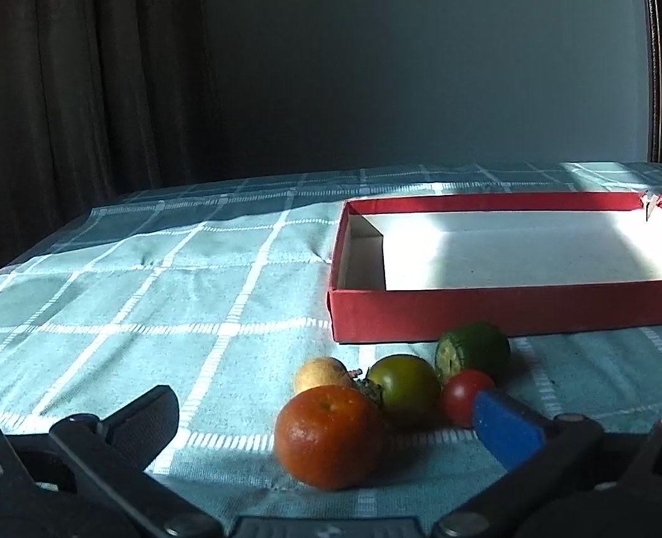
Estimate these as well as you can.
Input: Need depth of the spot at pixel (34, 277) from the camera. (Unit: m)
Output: 0.399
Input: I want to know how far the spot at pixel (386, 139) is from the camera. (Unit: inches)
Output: 49.0
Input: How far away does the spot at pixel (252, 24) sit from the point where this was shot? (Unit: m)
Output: 1.209
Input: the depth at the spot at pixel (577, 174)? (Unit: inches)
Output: 24.3
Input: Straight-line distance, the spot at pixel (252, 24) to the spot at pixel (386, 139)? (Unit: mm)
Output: 513
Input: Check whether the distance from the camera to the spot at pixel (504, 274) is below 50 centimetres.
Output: yes
